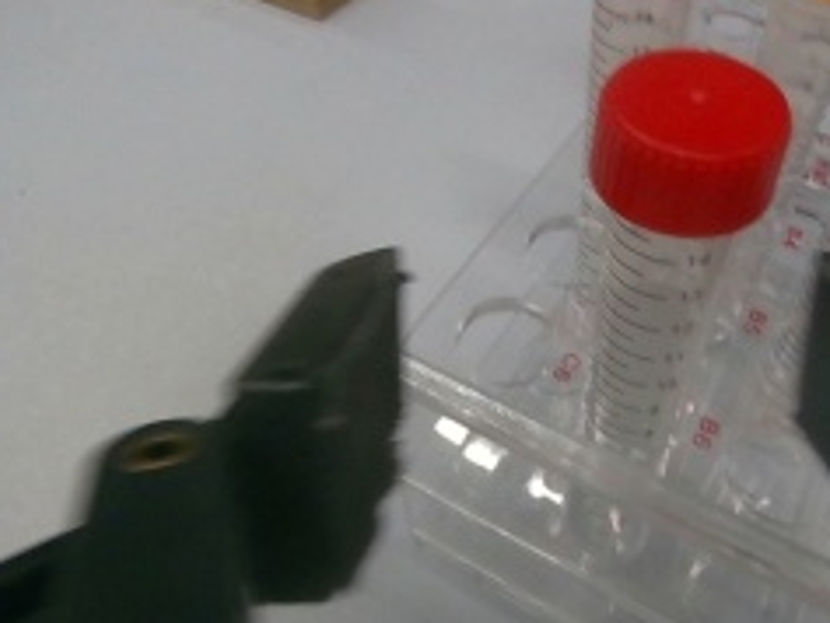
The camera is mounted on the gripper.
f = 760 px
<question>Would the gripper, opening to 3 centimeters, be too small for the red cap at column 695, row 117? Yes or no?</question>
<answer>no</answer>
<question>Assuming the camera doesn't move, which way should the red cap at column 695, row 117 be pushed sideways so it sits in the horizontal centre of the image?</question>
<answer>left</answer>
